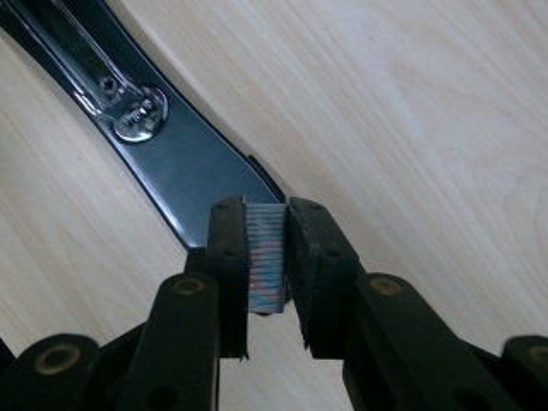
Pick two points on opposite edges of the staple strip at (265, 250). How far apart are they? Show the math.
Real span: about 3.0 cm
Opposite edges: (265, 204), (265, 314)
Span in pixels = 314 - 204 = 110 px
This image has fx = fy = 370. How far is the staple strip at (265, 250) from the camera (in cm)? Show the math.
Depth = focal length * real span / span in pixels = 370 * 3.0 / 110 = 10.1 cm
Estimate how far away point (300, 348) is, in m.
0.18
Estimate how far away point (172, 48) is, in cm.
18.1
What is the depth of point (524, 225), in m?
0.17
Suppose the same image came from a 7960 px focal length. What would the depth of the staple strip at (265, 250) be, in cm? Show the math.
Depth = focal length * real span / span in pixels = 7960 * 3.0 / 110 = 217.1 cm
